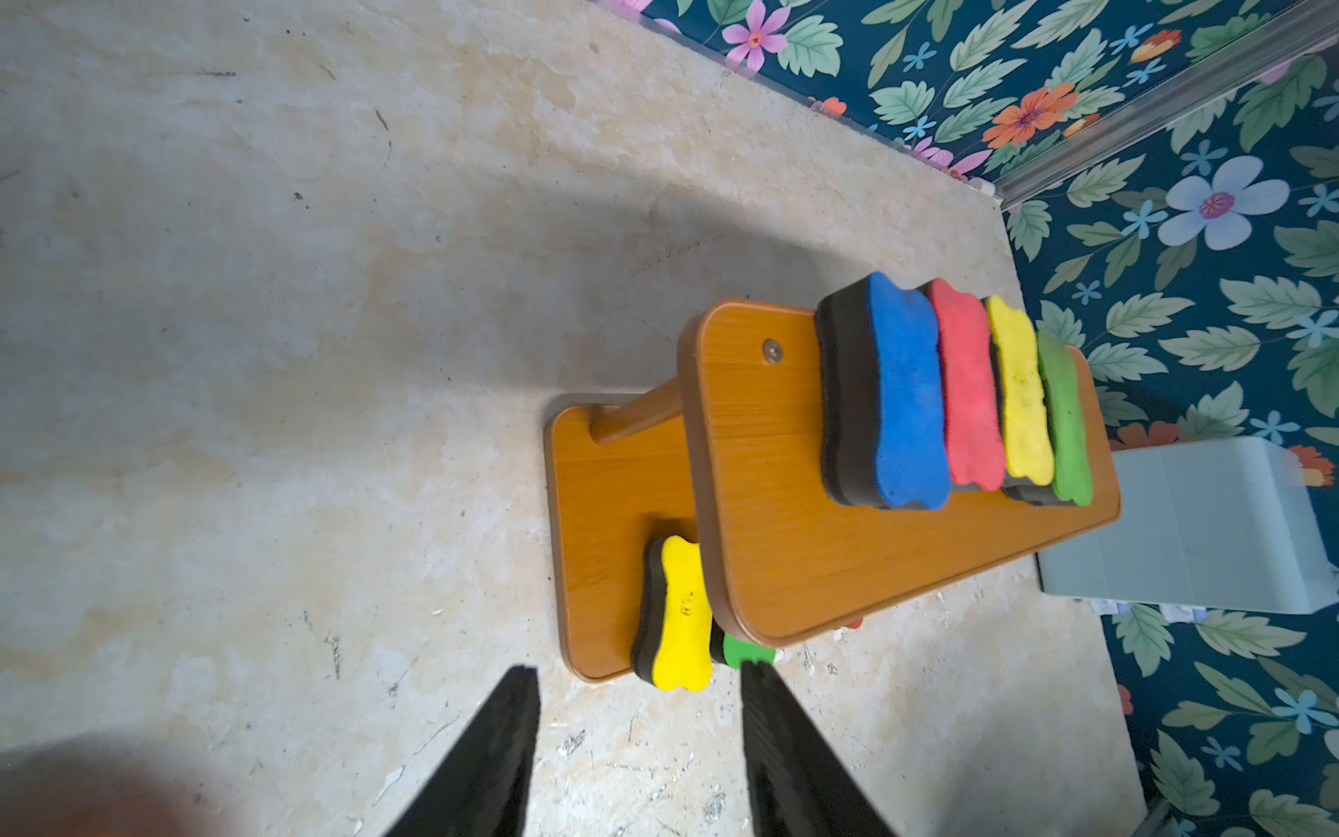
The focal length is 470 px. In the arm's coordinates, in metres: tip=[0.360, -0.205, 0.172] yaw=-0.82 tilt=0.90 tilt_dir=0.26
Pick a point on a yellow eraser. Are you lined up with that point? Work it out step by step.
Yellow eraser: at (682, 615)
Going straight down, the gripper lands at: (484, 621)
Error right in the picture ≈ 0.094 m
Error up in the picture ≈ 0.000 m
Picture right, in the arm's axes = (cos(yaw), sin(yaw)) = (cos(-0.82), sin(-0.82)) = (0.682, -0.731)
Picture up, in the arm's axes = (-sin(yaw), cos(yaw)) = (0.731, 0.682)
Move = error right × picture right + error up × picture up = 0.094 × (0.682, -0.731) + 0.000 × (0.731, 0.682) = (0.064, -0.069) m
New position = tip + move = (0.360, -0.205) + (0.064, -0.069) = (0.424, -0.274) m
Distance to move = √(0.064² + (-0.069)²) = 0.094 m
Lined up (within 0.02 m)? 0.094 ≥ 0.02, so no
